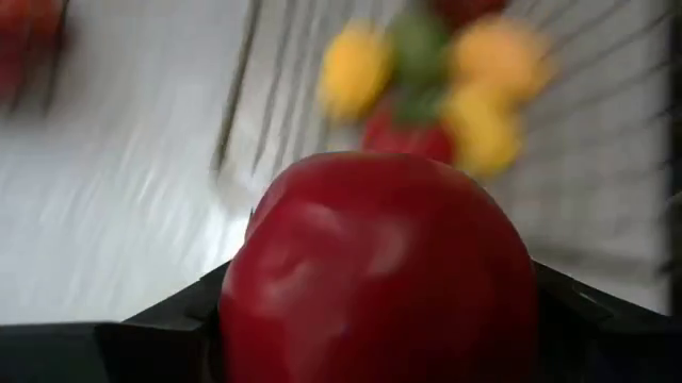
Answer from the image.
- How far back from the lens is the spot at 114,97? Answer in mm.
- It's about 271 millimeters away.
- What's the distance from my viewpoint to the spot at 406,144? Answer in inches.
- The depth is 7.8 inches.
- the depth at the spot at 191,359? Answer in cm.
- 5.3 centimeters or so.
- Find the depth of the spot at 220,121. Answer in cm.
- I'd say 27.0 centimeters.
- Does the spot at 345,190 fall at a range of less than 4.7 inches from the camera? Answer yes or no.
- Yes
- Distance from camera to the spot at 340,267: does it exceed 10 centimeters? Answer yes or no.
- No
